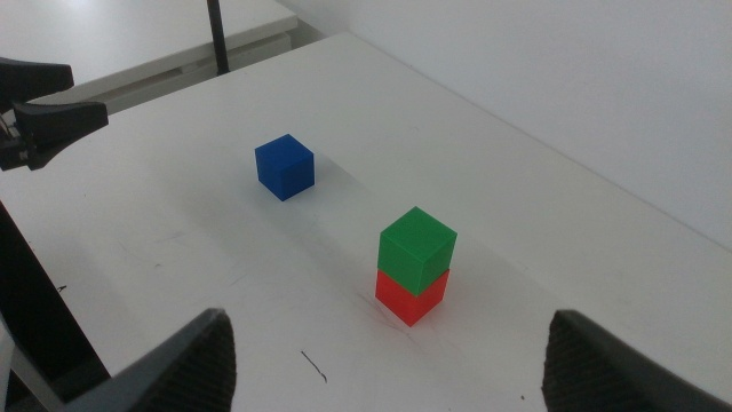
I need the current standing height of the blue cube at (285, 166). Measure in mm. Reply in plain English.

Its top is 55 mm up.

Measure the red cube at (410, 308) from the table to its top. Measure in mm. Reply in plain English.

I'd say 48 mm.

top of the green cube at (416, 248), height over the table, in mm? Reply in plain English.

It reaches 108 mm.

